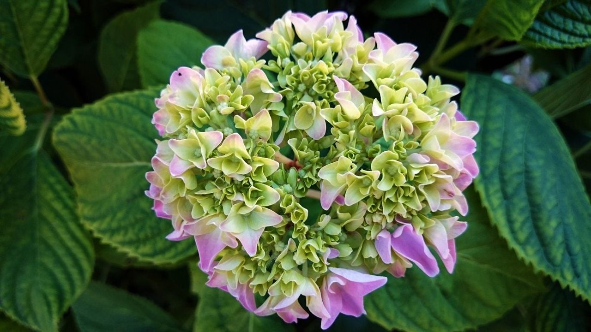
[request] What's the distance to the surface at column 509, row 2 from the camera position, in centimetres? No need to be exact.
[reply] approx. 38 cm
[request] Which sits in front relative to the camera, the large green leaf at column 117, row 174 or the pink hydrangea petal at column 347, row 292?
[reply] the pink hydrangea petal
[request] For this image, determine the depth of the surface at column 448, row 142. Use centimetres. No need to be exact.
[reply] approx. 30 cm
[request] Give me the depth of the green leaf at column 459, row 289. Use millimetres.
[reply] approx. 391 mm
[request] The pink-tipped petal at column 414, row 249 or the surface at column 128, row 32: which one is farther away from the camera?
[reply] the surface at column 128, row 32
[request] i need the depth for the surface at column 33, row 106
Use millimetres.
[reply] approx. 461 mm
